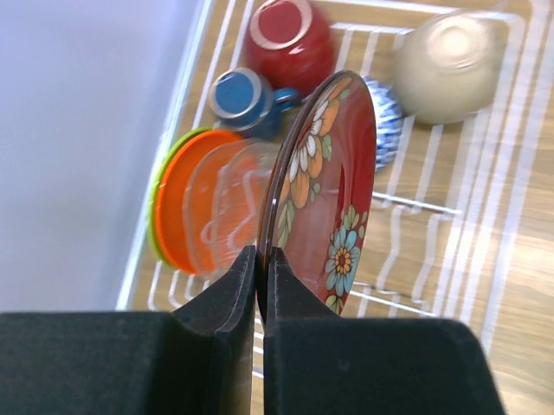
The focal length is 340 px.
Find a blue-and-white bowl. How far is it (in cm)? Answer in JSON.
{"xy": [387, 121], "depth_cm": 33.8}
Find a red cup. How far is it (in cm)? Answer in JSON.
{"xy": [288, 39], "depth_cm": 34.5}
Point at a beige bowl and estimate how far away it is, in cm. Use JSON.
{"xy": [450, 65], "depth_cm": 30.9}
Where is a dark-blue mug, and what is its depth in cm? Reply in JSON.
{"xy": [245, 98], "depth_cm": 32.8}
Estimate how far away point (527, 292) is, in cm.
35.1
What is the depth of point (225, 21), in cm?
46.1
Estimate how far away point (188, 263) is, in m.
0.330
